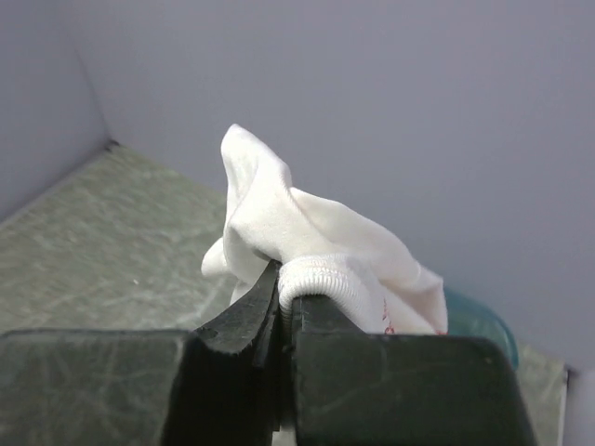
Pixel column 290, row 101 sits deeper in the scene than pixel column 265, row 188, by 46 cm.
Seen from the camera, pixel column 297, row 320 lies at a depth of 8 cm.
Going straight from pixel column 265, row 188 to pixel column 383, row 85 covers 42 cm.
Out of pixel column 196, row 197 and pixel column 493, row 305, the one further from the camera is pixel column 196, row 197.
